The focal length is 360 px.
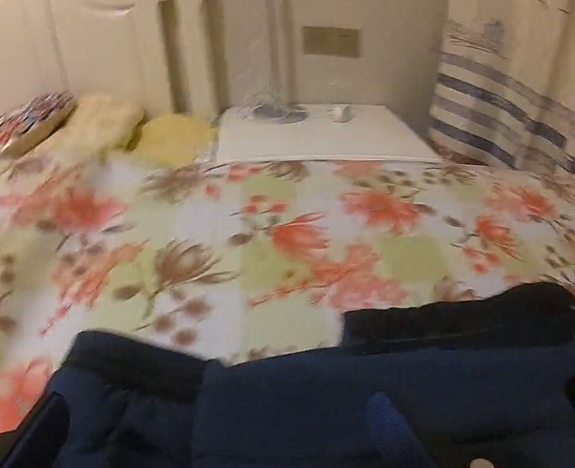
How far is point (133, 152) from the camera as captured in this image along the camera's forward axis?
81.6 centimetres

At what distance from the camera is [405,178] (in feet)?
1.271

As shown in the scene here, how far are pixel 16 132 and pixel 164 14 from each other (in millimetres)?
501

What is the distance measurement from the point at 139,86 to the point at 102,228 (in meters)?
0.797

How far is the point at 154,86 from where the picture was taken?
93.8 centimetres

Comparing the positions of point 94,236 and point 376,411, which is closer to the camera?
point 376,411

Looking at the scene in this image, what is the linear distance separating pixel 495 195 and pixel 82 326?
43.6 cm

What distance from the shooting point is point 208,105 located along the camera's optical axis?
99.2 centimetres

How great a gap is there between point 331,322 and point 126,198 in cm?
24.7

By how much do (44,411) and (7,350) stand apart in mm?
169

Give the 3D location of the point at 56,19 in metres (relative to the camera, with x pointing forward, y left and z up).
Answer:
(0.755, 0.604, 0.657)

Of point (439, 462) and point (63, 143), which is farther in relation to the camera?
point (63, 143)

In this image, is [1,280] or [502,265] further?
[502,265]

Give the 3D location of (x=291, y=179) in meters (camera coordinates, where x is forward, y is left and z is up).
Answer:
(0.371, -0.005, 0.055)

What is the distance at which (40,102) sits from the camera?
72.1cm

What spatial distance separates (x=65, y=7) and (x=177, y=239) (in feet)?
3.105

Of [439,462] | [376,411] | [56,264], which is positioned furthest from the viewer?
[56,264]

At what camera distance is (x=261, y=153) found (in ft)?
2.548

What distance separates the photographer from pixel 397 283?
260 mm

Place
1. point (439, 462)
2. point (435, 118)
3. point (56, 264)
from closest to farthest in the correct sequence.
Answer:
point (439, 462) → point (56, 264) → point (435, 118)

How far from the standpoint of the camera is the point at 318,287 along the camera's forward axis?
0.253 meters

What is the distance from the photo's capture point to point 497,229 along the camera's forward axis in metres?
0.324

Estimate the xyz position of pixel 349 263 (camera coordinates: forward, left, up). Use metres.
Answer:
(0.274, -0.048, -0.021)
